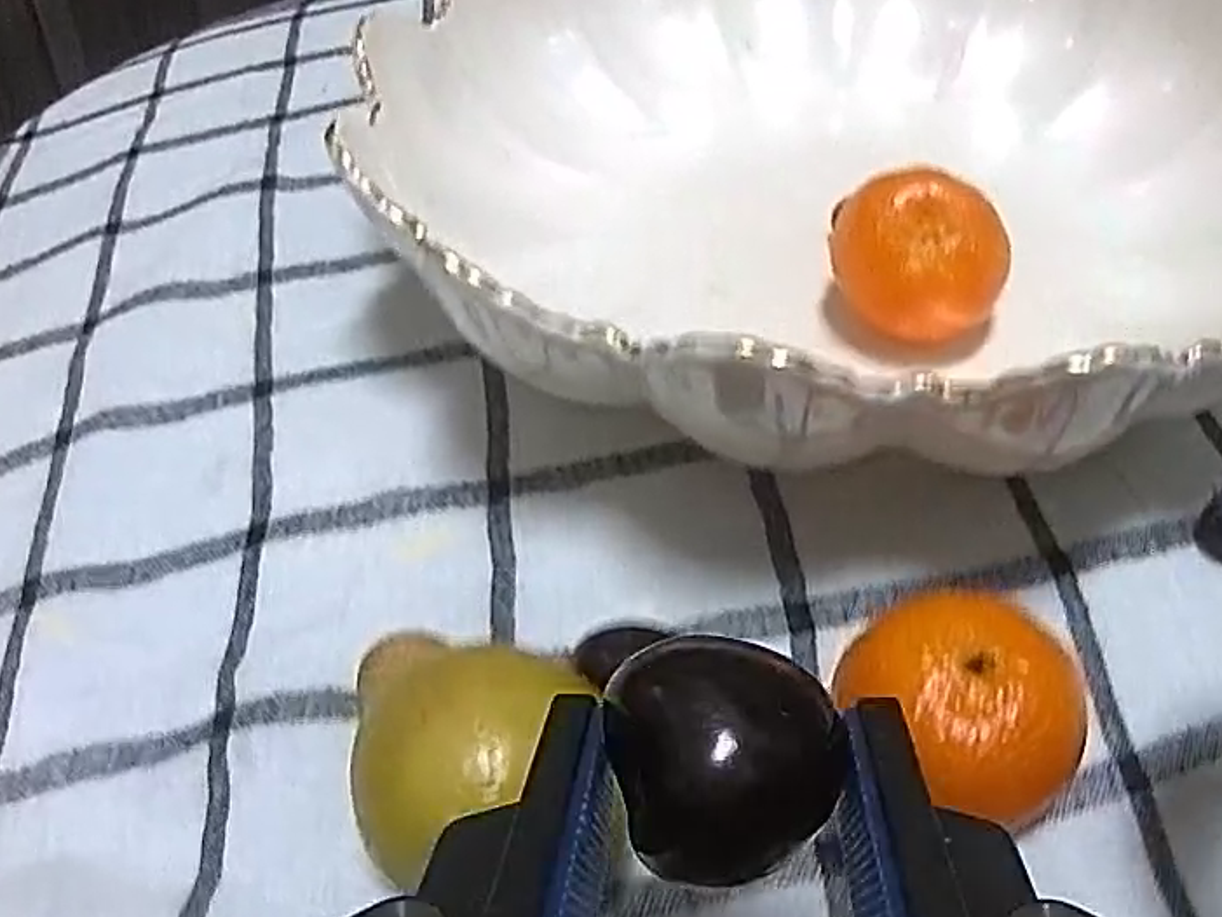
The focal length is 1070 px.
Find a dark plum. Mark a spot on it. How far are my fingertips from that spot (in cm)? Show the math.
Where the fingertips would meet: at (720, 739), depth ≈ 13.1 cm
Dark plum: at (722, 755), depth ≈ 10.8 cm
Forward = object depth - fingertip depth = 10.8 - 13.1 = -2.3 cm
Right of the fingertips ≈ 0.0 cm
Down from the fingertips ≈ -0.4 cm
Total distance = √(forward² + right² + down²) = √((-2.3)² + 0.0² + (-0.4)²) = 2.3 cm
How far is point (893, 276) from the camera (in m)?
0.252
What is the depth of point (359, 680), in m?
0.195
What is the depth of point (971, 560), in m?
0.234
